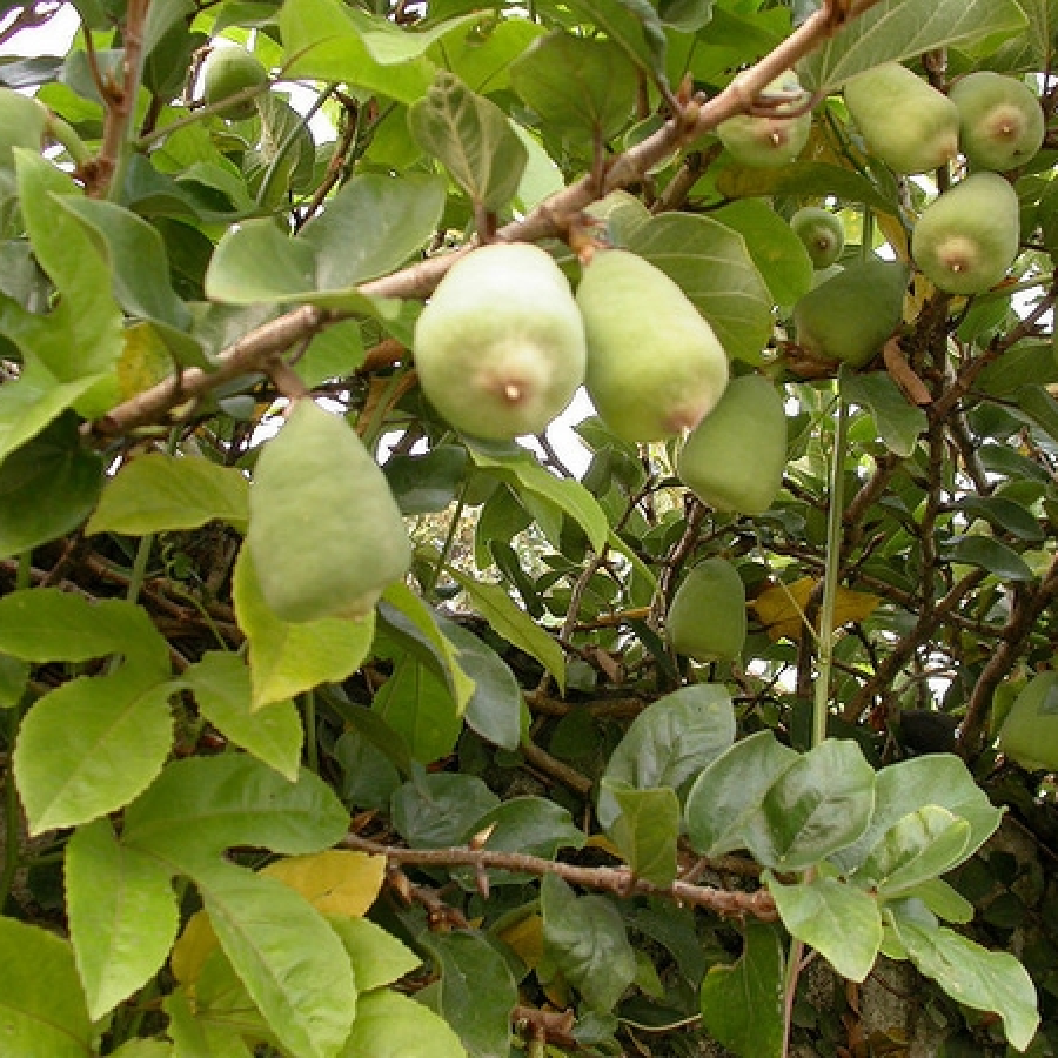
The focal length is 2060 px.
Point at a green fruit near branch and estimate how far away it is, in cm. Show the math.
Pixel: (323, 520)
Opposite edges: (304, 400), (337, 617)
Apparent span = √((337 - 304)² + (617 - 400)²) = 219 px
Physical span ≈ 5.5 cm
Depth = focal length · physical span / apparent span = 2060 · 5.5 / 219 = 51.7 cm
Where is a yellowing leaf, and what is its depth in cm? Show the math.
Pixel: (795, 603)
Opposite edges: (753, 610), (878, 600)
Apparent span = √((878 - 753)² + (610 - 600)²) = 125 px
Physical span ≈ 6.6 cm
Depth = focal length · physical span / apparent span = 2060 · 6.6 / 125 = 108.8 cm
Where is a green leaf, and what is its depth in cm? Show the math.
Pixel: (231, 812)
Opposite edges: (125, 814), (344, 809)
Apparent span = √((344 - 125)² + (814 - 809)²) = 219 px
Physical span ≈ 6.8 cm
Depth = focal length · physical span / apparent span = 2060 · 6.8 / 219 = 64.0 cm
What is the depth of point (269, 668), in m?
0.58
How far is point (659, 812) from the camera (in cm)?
65.2
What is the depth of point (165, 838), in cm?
62.5
